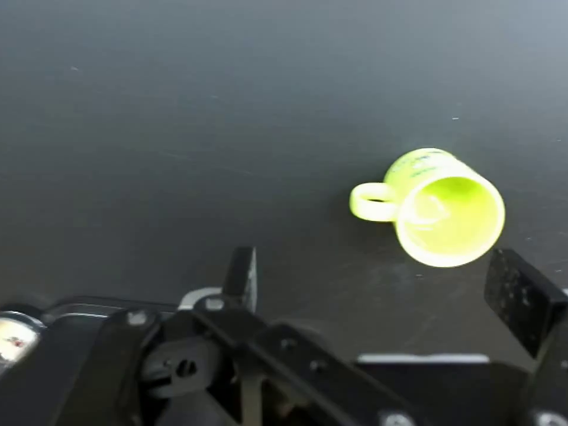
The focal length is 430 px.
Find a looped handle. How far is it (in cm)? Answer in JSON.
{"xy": [374, 207], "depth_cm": 39.4}
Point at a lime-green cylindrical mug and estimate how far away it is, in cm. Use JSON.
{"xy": [442, 205], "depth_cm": 44.4}
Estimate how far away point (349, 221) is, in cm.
46.6
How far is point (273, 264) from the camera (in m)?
0.49
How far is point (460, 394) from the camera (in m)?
0.09
